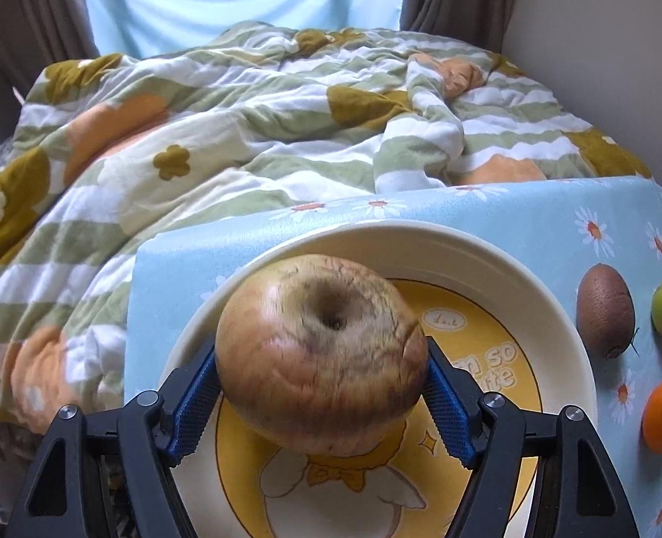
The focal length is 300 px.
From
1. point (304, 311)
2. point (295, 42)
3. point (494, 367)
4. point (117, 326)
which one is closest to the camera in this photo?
point (304, 311)

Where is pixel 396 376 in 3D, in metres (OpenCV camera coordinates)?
(0.018, 0.029, 0.077)

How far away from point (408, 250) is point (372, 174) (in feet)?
1.035

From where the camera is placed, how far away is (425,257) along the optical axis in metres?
0.143

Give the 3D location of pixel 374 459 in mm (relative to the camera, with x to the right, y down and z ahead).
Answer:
(19, 84, 113)

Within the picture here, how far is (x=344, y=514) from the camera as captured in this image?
100 mm

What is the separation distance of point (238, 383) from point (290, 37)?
38.52 inches

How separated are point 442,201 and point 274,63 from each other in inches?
28.38

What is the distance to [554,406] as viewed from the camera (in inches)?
4.35

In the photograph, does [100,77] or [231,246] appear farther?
[100,77]

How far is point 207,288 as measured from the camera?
0.161 m

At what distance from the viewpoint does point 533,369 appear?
0.126 m

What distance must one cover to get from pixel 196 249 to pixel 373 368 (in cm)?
14.3

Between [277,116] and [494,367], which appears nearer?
[494,367]

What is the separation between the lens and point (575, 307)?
154mm

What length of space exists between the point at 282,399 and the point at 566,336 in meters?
0.133

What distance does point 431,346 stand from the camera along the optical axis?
0.102 m

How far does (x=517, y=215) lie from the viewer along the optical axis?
19.0cm

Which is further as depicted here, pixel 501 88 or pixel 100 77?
pixel 501 88

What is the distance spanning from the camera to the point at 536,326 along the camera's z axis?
4.95 inches

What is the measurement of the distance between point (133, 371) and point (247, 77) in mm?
642

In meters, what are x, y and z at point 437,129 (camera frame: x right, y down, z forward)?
(0.160, -0.205, 0.398)

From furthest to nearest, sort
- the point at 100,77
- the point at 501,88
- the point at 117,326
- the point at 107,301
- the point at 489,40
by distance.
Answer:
the point at 489,40 → the point at 501,88 → the point at 100,77 → the point at 107,301 → the point at 117,326
